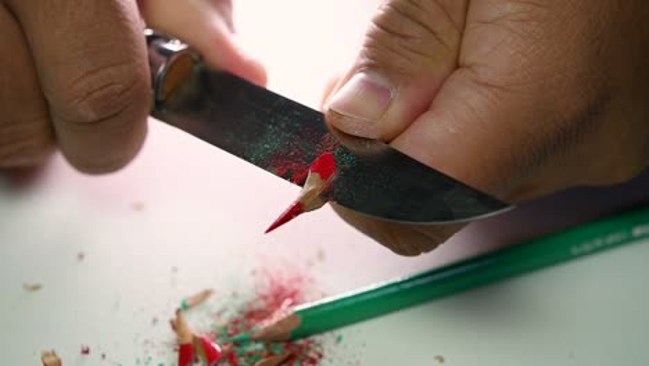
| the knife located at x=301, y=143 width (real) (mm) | 15 |
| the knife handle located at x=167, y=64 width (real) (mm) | 14 |
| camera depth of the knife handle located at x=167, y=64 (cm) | 24.9 |
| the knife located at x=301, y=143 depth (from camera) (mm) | 225 |
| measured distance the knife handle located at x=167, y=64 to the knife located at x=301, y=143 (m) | 0.043 |
